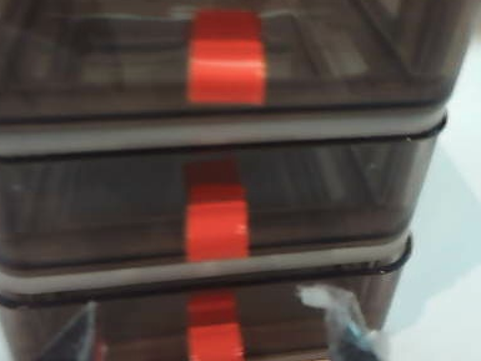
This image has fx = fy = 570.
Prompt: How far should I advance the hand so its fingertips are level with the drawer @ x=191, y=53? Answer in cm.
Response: 4.6

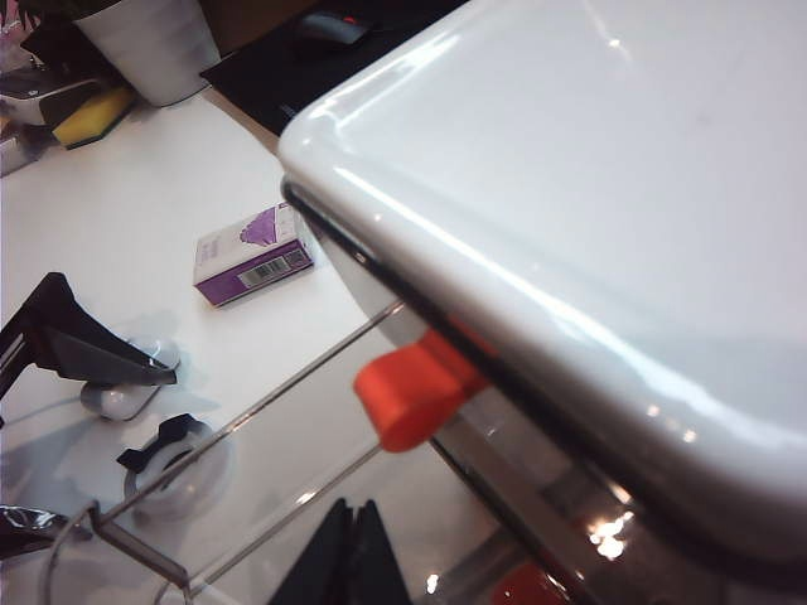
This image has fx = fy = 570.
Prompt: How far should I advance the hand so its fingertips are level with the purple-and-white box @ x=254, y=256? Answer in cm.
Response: 26.3

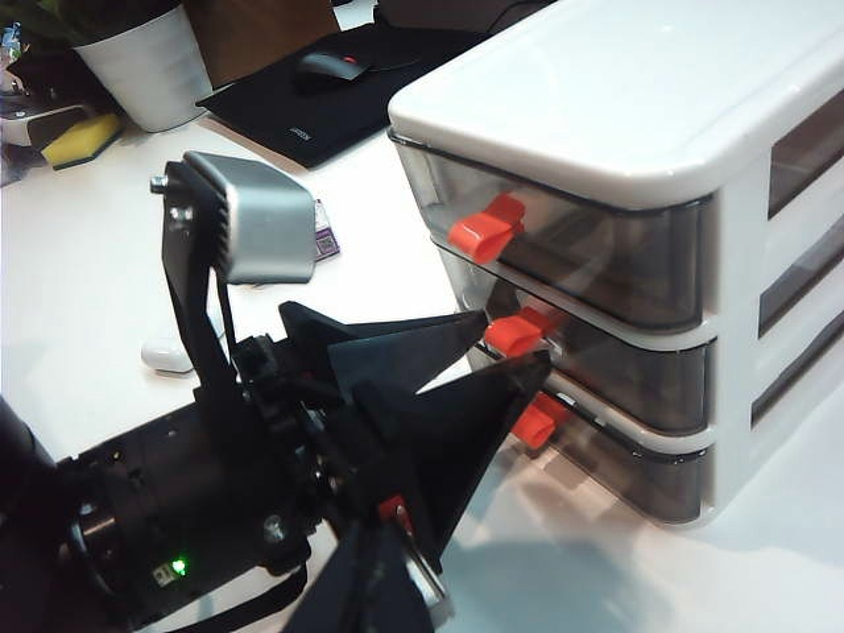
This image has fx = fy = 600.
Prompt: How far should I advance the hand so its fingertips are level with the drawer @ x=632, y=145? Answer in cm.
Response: 9.3

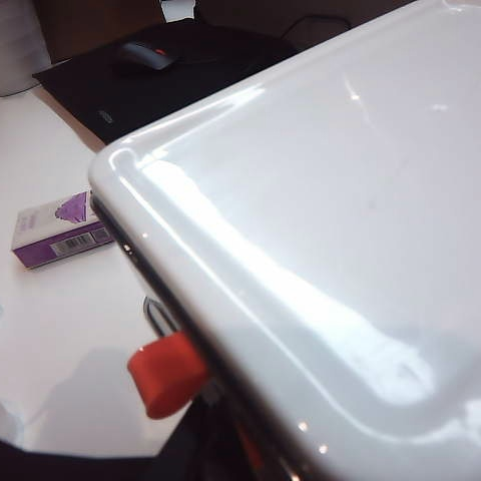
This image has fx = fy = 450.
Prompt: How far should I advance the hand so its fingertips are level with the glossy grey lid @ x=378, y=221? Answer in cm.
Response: 2.0

